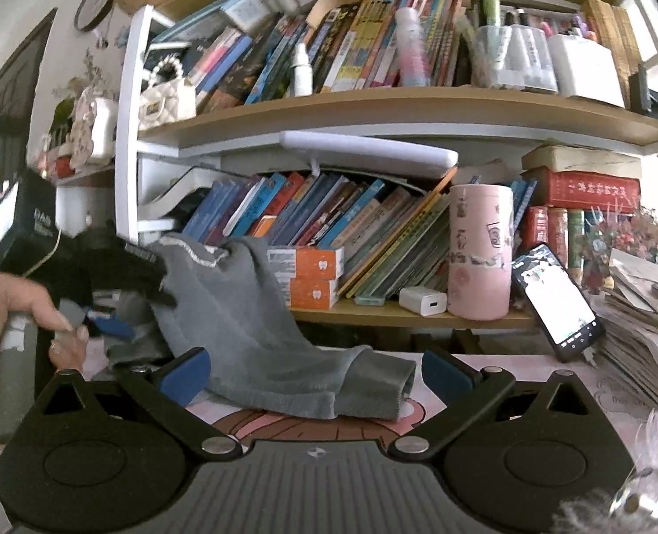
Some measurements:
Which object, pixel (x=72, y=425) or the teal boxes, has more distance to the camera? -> Teal boxes not found.
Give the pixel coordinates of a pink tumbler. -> (x=480, y=252)
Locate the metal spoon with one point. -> No metal spoon in this image.
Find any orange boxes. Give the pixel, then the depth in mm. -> (x=312, y=278), 439 millimeters
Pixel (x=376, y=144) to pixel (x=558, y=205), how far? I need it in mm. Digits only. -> 318
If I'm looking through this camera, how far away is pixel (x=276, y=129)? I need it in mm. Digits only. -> 507
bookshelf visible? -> Yes.
